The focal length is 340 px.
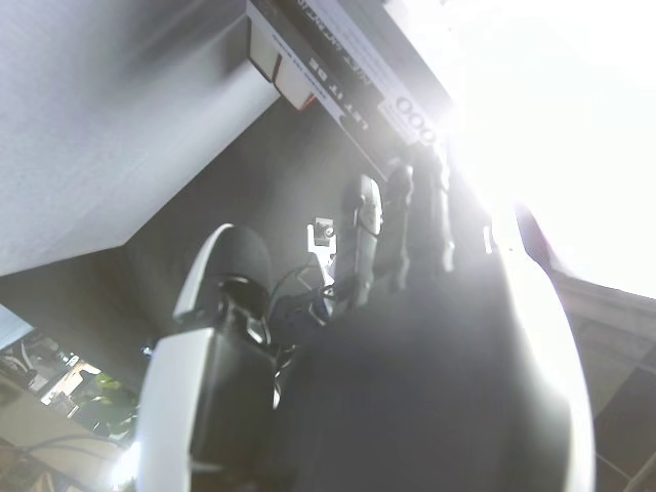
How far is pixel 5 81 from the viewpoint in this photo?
168 mm
